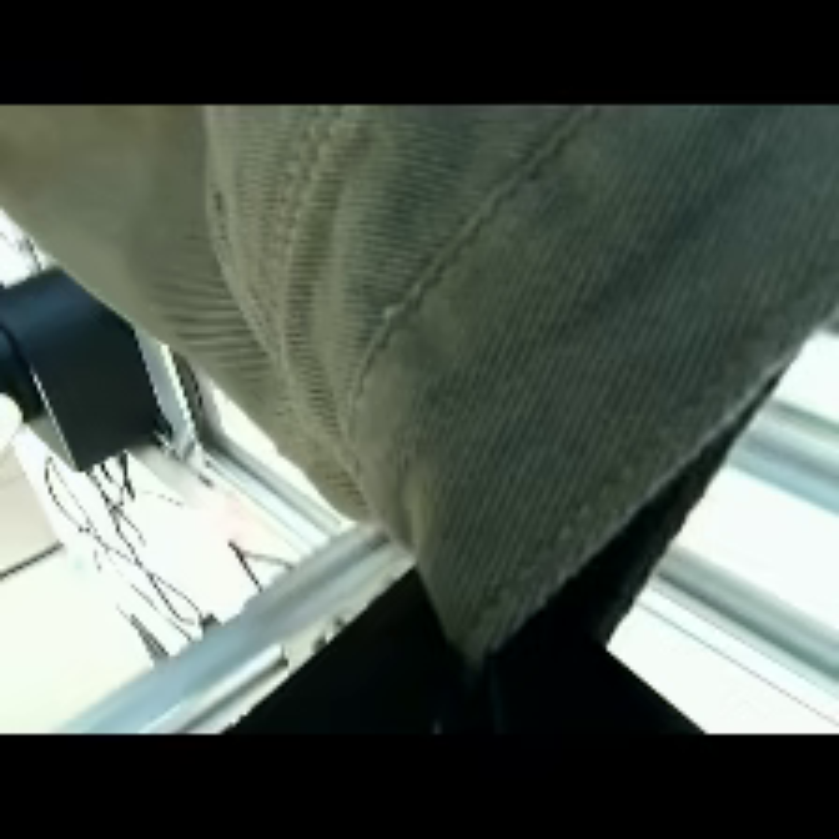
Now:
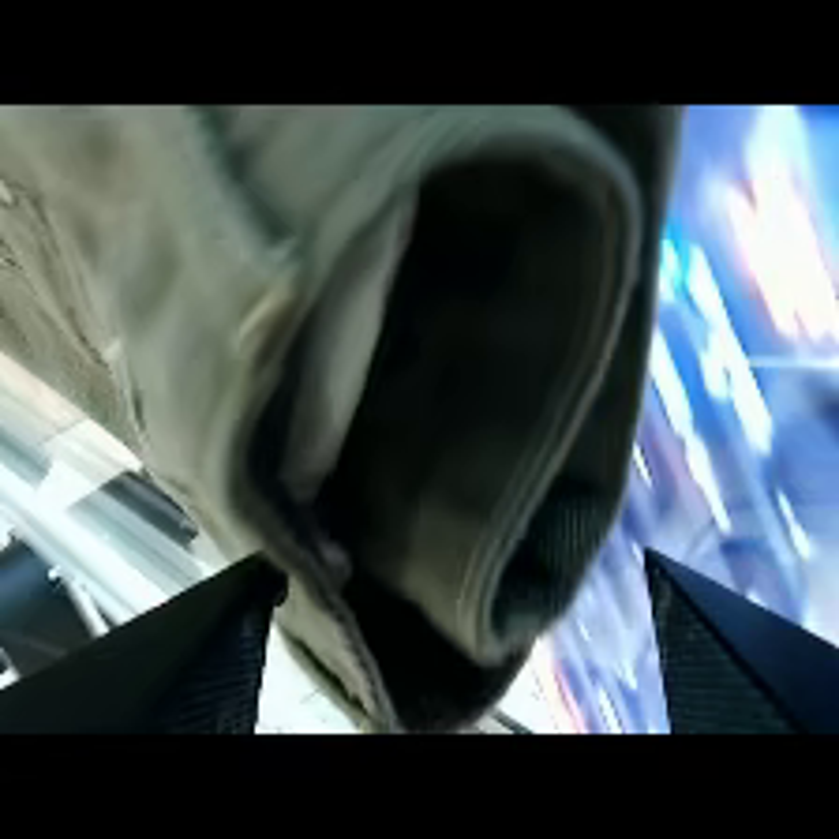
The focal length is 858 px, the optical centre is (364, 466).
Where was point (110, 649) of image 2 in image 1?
on the gripper
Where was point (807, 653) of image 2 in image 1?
on the gripper
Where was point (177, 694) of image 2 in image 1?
on the gripper
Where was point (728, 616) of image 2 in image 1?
on the gripper
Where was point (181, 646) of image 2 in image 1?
on the gripper
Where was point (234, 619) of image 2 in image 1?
on the gripper
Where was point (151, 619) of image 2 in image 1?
on the gripper
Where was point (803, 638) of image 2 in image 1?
on the gripper
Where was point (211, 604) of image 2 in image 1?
on the gripper
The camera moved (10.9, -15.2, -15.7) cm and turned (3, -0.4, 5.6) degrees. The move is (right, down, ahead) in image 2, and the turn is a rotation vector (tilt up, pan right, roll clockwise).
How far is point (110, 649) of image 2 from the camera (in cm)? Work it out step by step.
In image 1: it moves with the camera, so can't triangulate
Estimated depth: about 12.0 cm
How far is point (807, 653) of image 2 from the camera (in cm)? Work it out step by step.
In image 1: it moves with the camera, so can't triangulate
Estimated depth: about 11.1 cm
